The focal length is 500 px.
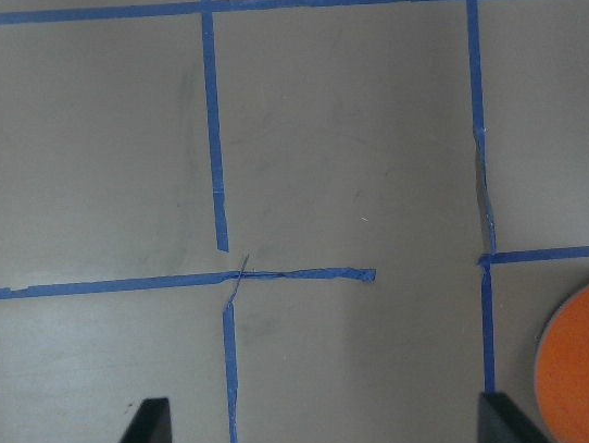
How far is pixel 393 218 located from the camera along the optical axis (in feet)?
1.503

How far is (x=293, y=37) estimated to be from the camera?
443mm

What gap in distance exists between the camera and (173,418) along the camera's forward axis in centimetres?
45.9

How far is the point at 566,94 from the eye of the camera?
18.10 inches

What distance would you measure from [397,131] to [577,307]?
0.229m

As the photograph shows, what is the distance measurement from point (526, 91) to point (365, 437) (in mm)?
350

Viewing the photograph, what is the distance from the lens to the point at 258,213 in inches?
17.76

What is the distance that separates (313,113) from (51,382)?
1.108 feet

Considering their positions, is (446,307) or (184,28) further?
(446,307)

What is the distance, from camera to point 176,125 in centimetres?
44.2

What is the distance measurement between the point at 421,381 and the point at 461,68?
28.9 centimetres

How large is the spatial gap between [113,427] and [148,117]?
28.3cm

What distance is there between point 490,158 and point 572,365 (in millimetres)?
204

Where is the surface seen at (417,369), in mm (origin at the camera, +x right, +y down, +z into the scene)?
(114, 137, 468)

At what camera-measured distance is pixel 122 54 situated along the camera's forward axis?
1.428 ft

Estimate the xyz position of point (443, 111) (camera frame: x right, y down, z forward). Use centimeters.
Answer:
(13.5, -9.9, 45.4)

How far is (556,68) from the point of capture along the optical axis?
0.458 m

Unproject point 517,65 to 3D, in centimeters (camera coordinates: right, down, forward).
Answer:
(20.2, -14.1, 45.6)

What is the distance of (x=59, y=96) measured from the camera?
43.4cm

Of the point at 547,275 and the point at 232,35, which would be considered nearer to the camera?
the point at 232,35
